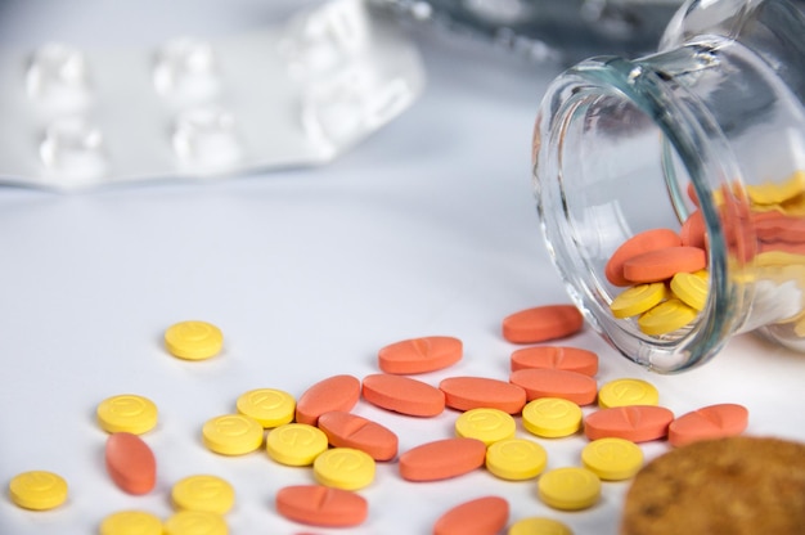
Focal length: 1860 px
### How wide do my fingers need to spread to hold the orange oval pill at pixel (322, 506)?
5 millimeters

### Which spans more at its longest, the orange oval pill at pixel (322, 506) or the jar neck?
the jar neck

### For a two-finger grasp, how wide is the pink oblong pill at pixel (629, 423)?
5 millimeters

